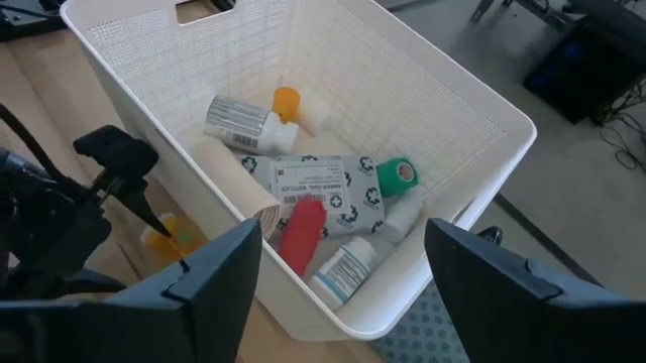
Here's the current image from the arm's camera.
### Sideways adjustment for the green roll at column 396, row 171? (in meters) Tell me briefly.
Around 0.089 metres right.

### would 0.2 metres of forward travel leave the gripper short of the green roll at column 396, row 171
Write 1 for yes and 0 for no.
1

